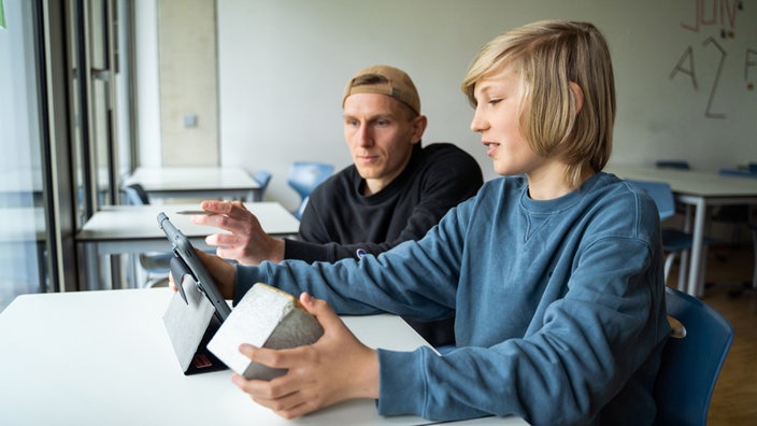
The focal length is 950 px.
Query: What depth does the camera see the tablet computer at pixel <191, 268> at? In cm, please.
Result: 137 cm
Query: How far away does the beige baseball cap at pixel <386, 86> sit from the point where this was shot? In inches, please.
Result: 91 in
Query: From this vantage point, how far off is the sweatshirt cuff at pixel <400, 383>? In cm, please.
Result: 124 cm
